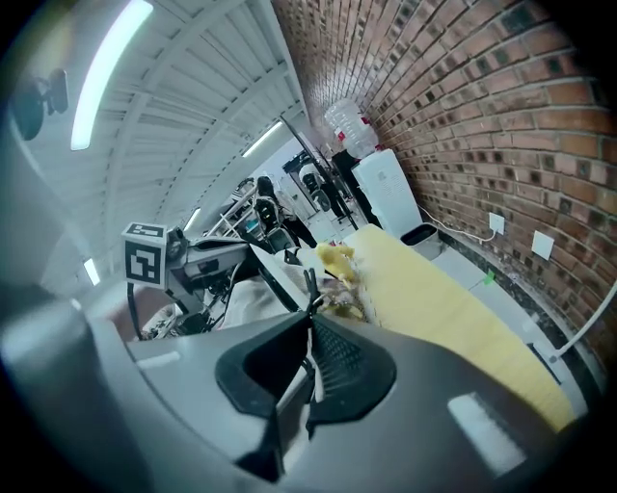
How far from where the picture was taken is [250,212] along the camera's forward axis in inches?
171.17

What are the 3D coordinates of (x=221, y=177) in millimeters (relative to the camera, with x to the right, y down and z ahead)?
(-2812, -1988, 3874)

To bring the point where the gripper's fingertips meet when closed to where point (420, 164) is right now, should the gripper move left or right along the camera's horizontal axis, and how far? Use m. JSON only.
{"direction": "right", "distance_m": 0.735}

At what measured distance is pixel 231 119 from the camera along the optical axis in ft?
6.197

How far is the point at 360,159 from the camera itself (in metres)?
1.014

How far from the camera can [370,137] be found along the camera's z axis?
33.48 inches

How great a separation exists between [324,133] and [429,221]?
10.077 feet

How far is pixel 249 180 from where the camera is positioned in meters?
3.975

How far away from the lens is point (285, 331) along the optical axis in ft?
0.252

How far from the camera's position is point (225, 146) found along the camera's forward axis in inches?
107.95

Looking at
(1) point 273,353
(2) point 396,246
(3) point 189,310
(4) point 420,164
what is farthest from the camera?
(4) point 420,164

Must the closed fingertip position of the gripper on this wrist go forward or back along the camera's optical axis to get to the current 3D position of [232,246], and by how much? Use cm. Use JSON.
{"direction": "forward", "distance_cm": 10.3}

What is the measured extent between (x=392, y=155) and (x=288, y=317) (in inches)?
44.03

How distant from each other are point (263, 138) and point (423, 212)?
342.9cm

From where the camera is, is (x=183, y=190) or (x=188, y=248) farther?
(x=183, y=190)

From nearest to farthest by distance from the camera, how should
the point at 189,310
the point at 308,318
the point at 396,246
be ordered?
the point at 308,318, the point at 189,310, the point at 396,246

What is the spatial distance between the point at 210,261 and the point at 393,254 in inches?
12.14

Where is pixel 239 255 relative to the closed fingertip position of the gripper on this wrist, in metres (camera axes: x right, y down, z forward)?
(-0.106, -0.030, 0.107)

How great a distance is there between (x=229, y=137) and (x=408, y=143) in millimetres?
3473

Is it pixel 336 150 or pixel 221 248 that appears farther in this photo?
pixel 336 150

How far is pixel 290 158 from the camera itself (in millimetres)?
4238

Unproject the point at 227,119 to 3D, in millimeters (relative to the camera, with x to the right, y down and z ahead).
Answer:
(-1449, -2087, 1834)

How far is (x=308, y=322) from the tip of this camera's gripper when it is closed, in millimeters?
11

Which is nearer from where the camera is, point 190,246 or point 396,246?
point 190,246

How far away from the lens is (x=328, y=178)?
55.78 inches

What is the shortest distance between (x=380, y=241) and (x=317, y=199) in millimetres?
2608

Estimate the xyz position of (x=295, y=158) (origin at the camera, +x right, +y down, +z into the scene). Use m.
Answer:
(-0.515, -2.663, 4.256)
